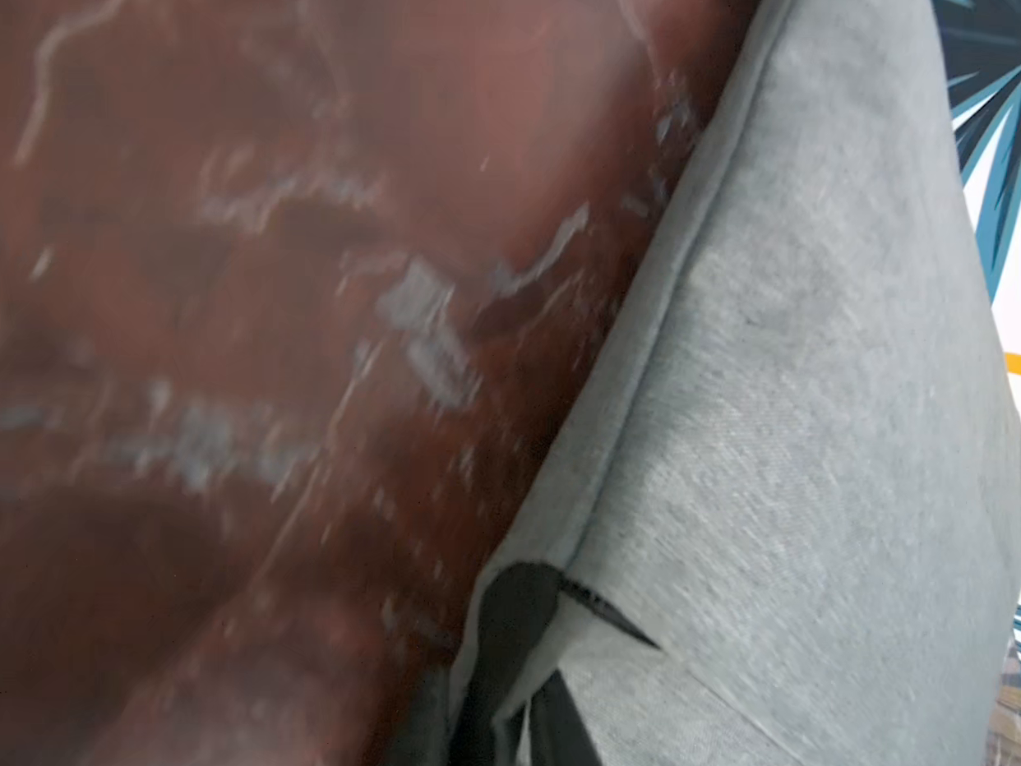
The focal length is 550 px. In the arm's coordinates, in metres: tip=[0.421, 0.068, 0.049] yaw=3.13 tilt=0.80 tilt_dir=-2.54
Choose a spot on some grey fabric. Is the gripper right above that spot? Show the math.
Grey fabric: pixel (782, 482)
Where the gripper would land: (401, 623)
Gap right in the image ≈ 0.080 m
Gap up in the image ≈ 0.024 m
Image right, in the arm's axes = (cos(yaw), sin(yaw)) = (cos(3.13), sin(3.13)) = (-1.000, 0.012)
Image up, in the arm's axes = (-sin(yaw), cos(yaw)) = (-0.012, -1.000)
Move = gap right * image right + gap up * image up = 0.080 * (-1.000, 0.012) + 0.024 * (-0.012, -1.000) = (-0.080, -0.023) m
Goal = tip + move = (0.421, 0.068) + (-0.080, -0.023) = (0.341, 0.045) m
Length of the move = sqrt((-0.080)^2 + (-0.023)^2) = 0.083 m
Lined up (within 0.02 m)? 0.083 >= 0.02, so no
